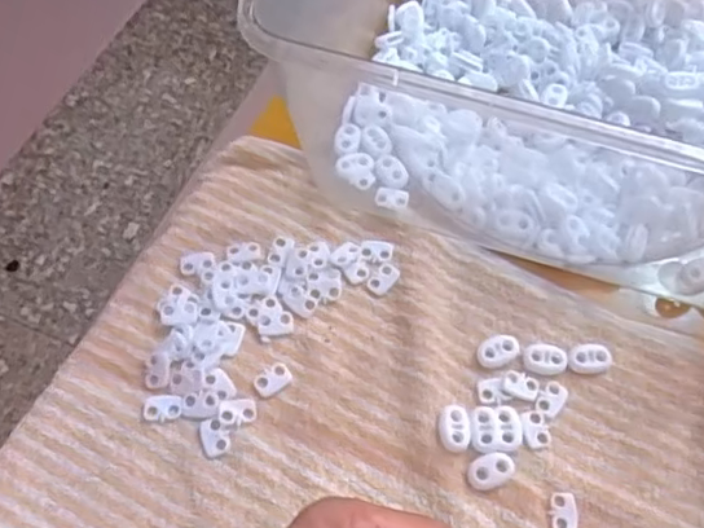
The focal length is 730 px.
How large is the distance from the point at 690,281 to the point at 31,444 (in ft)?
1.112

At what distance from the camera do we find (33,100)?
217.4cm

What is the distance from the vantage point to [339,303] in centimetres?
38.9

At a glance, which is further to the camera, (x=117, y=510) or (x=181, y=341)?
(x=181, y=341)

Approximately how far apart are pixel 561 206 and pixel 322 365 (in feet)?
0.510

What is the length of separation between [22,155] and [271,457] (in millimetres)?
887

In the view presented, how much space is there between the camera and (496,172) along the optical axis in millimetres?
411

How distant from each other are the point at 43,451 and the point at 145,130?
81.3cm

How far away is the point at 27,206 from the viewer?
102.7 centimetres

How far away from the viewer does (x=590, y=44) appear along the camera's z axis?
0.455 m

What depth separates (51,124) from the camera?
1.095 meters

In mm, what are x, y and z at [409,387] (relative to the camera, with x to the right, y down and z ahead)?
(29, 62, 364)

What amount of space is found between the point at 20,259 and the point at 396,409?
0.777 metres

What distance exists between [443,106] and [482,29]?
0.061m

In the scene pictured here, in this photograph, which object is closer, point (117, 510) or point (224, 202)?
point (117, 510)

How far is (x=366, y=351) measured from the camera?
0.376 metres

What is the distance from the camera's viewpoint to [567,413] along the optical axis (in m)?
0.358

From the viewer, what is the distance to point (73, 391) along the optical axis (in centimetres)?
36.7

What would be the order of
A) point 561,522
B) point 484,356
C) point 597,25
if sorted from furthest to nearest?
point 597,25, point 484,356, point 561,522

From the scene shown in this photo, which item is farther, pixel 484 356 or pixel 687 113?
pixel 687 113

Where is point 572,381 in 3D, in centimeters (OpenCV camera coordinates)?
(11.2, 5.9, 36.5)

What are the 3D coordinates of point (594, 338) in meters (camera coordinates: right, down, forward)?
(0.127, 0.039, 0.377)

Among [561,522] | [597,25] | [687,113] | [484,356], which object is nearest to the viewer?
[561,522]
